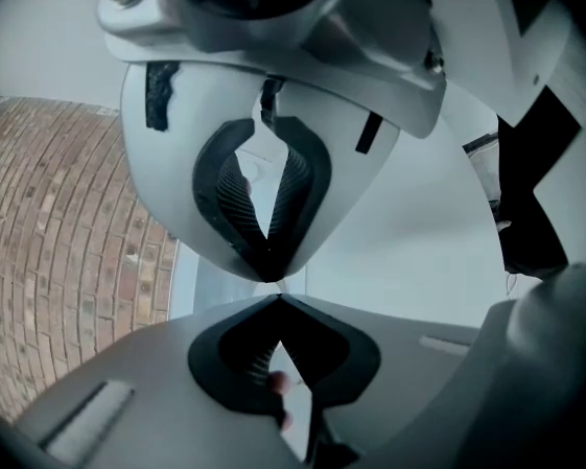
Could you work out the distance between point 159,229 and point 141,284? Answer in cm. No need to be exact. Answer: ~17 cm
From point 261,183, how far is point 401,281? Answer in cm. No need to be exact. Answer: ~28 cm
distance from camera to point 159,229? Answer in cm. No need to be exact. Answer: ~38 cm
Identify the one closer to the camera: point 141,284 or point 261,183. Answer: point 261,183
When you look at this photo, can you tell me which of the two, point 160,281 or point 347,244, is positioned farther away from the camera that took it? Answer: point 160,281
